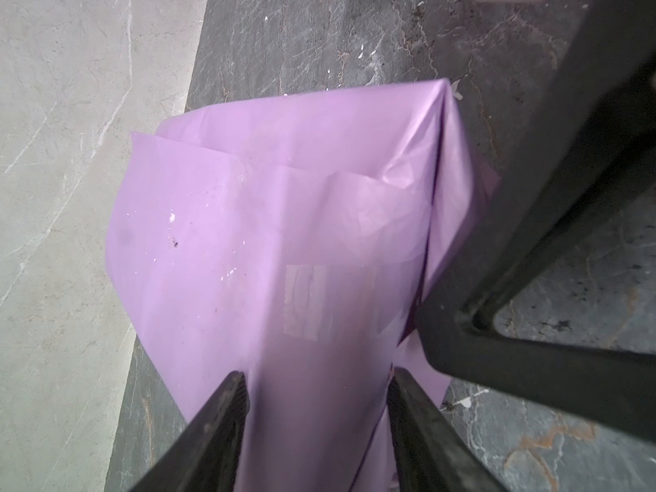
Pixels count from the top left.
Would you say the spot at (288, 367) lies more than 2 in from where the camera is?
yes
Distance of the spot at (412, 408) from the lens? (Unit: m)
about 0.078 m
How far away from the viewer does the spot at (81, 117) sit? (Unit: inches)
about 12.3 in
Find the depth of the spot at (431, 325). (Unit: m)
about 0.075 m
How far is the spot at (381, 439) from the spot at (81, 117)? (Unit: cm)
about 43.2 cm
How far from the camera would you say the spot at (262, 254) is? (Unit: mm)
about 98 mm
